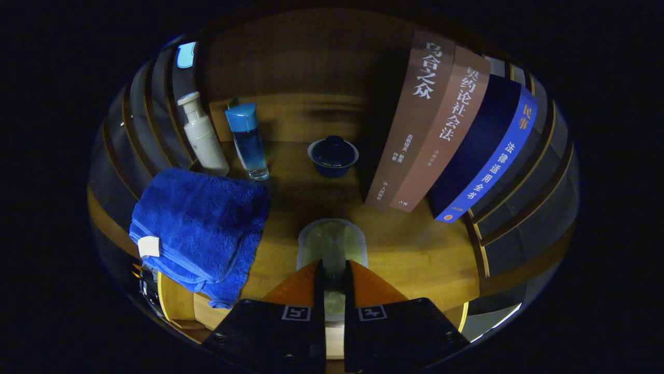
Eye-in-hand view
<question>At what distance from the camera does the folded blue towel near (200, 229) appear?
(A) 20.8 centimeters (B) 57.2 centimeters (C) 34.5 centimeters (D) 12.5 centimeters</question>
<answer>D</answer>
<question>camera to the wooden back panel near (300, 78) distance pls
(A) 35.3 centimeters (B) 20.9 centimeters</question>
<answer>B</answer>
<question>How far from the camera would you say the white pump bottle near (203, 136) is?
(A) 53.2 centimeters (B) 17.4 centimeters (C) 30.4 centimeters</question>
<answer>B</answer>
<question>how far away is the blue cap near (243, 118) from the camera in this shot
(A) 63.8 centimeters (B) 31.4 centimeters (C) 15.5 centimeters</question>
<answer>C</answer>
<question>Quick one: how much further out is the dark blue lidded cup near (332, 154) than the small flat pale-green packet near (332, 243)?
(A) 1.9 centimeters (B) 3.9 centimeters (C) 8.2 centimeters (D) 0.9 centimeters</question>
<answer>C</answer>
<question>Which object lies further away from the lens, the surface at (388, 143) or the wooden countertop near (415, 250)?
(A) the surface at (388, 143) (B) the wooden countertop near (415, 250)</question>
<answer>B</answer>
<question>I'm trying to tell which is farther from the camera, the surface at (314, 205) or the surface at (386, 276).
(A) the surface at (386, 276) (B) the surface at (314, 205)</question>
<answer>B</answer>
